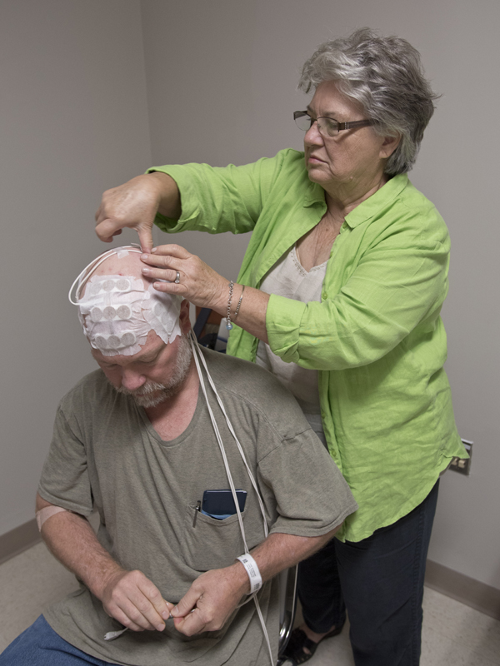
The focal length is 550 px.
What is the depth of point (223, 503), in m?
1.231
